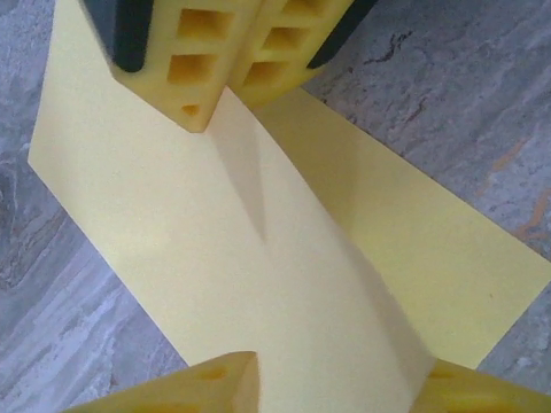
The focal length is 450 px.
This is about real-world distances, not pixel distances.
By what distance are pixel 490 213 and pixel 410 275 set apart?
2.6 cm

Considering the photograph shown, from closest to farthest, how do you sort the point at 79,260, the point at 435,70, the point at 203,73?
the point at 203,73
the point at 435,70
the point at 79,260

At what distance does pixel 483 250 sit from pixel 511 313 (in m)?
0.016

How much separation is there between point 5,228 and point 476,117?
0.700 ft

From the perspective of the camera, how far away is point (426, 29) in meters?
0.126

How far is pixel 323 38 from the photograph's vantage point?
0.335ft

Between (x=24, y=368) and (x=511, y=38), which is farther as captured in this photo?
(x=24, y=368)

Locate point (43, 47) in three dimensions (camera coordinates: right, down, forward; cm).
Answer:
(-11.3, -7.8, 22.8)

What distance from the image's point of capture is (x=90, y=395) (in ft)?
0.581

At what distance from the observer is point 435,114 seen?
0.398 ft

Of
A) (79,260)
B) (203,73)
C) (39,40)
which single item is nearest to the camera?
(203,73)

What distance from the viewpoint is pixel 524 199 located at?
107 millimetres

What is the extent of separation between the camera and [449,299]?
0.370ft

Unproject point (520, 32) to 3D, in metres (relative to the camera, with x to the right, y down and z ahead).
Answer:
(0.064, -0.046, 0.112)

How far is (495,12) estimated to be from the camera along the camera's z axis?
11.6 cm

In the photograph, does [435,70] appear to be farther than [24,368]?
No

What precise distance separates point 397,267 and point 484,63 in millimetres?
60

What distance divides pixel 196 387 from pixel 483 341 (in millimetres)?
72

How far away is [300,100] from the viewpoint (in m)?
0.145

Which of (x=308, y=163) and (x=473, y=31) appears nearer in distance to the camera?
(x=473, y=31)

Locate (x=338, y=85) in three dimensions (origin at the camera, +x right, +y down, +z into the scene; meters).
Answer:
(0.020, -0.038, 0.139)

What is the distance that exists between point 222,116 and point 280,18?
3.1cm

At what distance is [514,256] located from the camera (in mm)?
106
